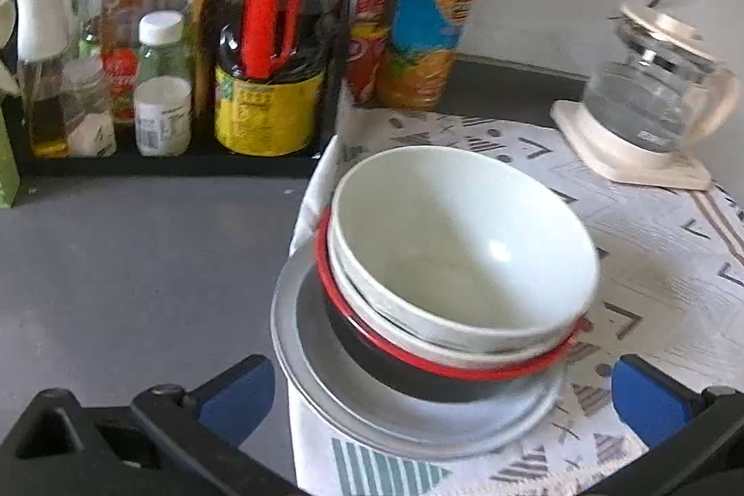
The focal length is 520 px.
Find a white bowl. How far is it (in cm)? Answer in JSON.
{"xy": [456, 244], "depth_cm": 35.9}
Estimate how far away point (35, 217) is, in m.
0.356
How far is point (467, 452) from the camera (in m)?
0.291
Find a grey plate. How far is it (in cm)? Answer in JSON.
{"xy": [390, 421], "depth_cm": 28.9}
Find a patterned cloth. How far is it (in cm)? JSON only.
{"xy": [698, 294], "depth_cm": 52.7}
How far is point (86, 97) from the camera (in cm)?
36.0
